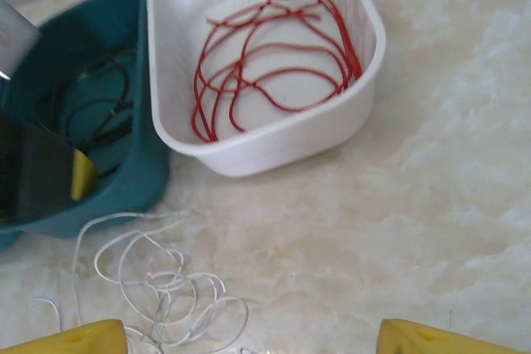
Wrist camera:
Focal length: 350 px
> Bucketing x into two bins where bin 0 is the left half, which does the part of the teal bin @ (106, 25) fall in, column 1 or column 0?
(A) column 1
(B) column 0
B
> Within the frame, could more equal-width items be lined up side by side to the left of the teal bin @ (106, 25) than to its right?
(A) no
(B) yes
A
